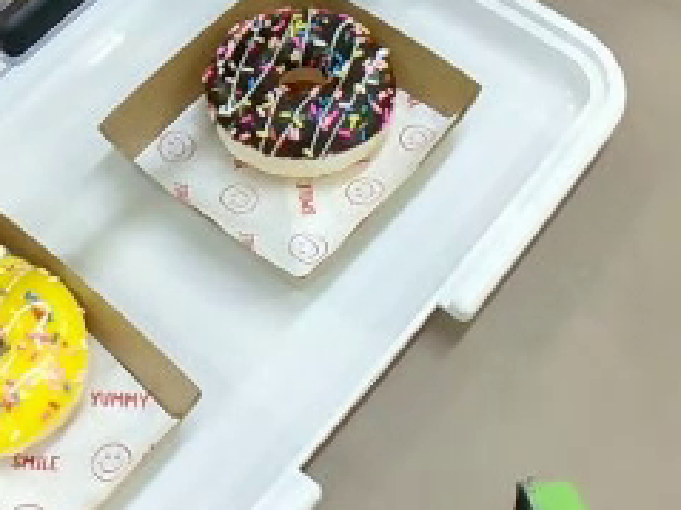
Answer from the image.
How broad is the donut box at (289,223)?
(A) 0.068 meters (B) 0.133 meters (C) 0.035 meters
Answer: B
